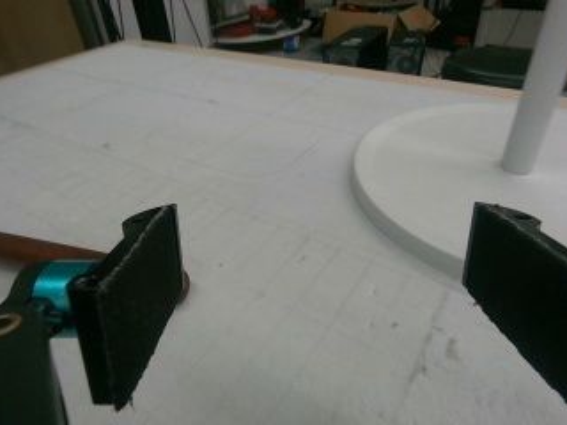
Operator: Would pixel (69, 190) be farther from the viewpoint than the handle at (27, 247)?
Robot: Yes
Operator: Of pixel (477, 397) and pixel (135, 229), which sits deeper in the scene? Tell me briefly.
Robot: Pixel (477, 397) is farther.
Operator: Please report the distance between the lens and pixel (132, 358). (in centimetres) Tell me briefly.
Robot: 7.3 cm or so.
Operator: What's the as-the-crow-flies distance from pixel (360, 177) to the handle at (27, 247)? (in centimetres) Tell me briefly.
Robot: About 19.4 cm apart.
Operator: If you stretched a string from pixel (190, 167) straight to pixel (135, 229), how long would it be? (in centimetres) Tell me briefly.
Robot: Best guess: 21.9 cm.
Operator: So how far away from us is pixel (197, 231) in this picture? (in centimetres) Tell me briefly.
Robot: Roughly 23.3 cm.
